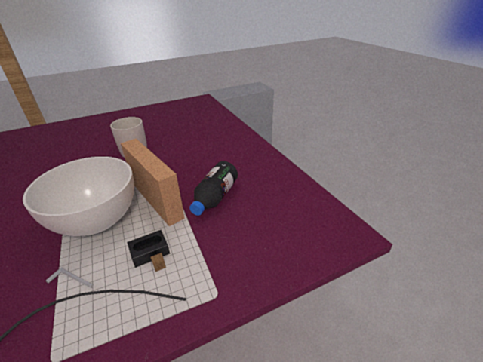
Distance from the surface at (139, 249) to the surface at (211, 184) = 20.6 centimetres
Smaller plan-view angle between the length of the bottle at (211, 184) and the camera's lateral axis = 67 degrees
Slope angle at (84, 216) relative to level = 86 degrees
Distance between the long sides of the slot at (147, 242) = 2.5 centimetres
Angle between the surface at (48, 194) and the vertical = 17 degrees
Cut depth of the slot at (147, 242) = 1.4 centimetres
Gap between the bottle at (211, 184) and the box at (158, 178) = 1.5 centimetres
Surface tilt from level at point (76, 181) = 69 degrees
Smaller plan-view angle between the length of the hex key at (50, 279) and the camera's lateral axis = 26 degrees
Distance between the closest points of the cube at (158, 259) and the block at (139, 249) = 0.8 centimetres
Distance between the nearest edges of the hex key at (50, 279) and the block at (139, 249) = 7.4 centimetres
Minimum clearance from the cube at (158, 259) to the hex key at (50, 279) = 10.7 centimetres
